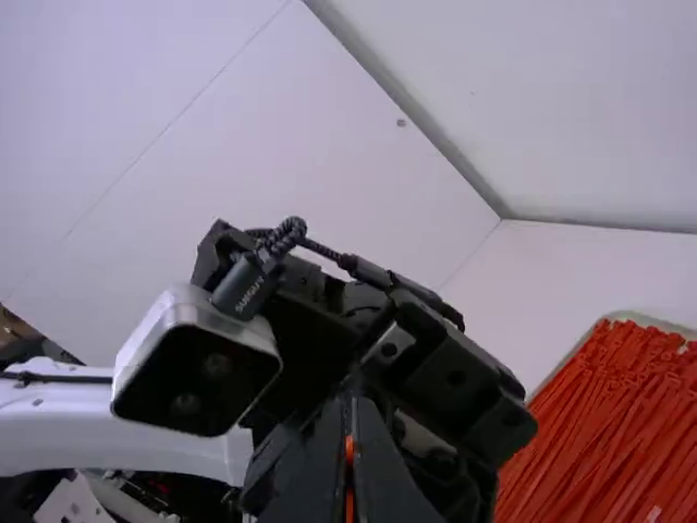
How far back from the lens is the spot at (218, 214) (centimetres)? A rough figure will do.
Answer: 81 centimetres from the camera.
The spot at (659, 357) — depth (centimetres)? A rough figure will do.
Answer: Its depth is about 43 centimetres.
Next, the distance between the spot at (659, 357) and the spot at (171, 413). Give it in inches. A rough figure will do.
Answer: Around 19 inches.
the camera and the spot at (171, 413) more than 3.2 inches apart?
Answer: yes
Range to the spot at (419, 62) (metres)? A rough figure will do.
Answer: Somewhere near 0.74 metres.
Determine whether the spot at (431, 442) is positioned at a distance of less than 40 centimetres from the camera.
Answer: yes
